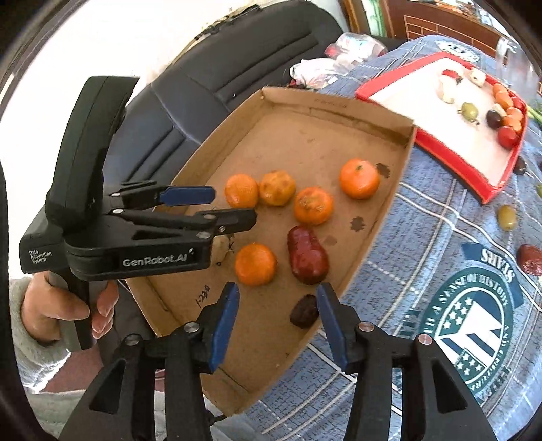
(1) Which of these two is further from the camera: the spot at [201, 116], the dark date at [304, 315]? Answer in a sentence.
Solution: Of the spot at [201, 116] and the dark date at [304, 315], the one with the larger depth is the spot at [201, 116].
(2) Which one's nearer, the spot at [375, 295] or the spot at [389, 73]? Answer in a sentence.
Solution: Between the spot at [375, 295] and the spot at [389, 73], the lens is nearest to the spot at [375, 295].
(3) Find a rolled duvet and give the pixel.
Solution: This photo doesn't show any rolled duvet.
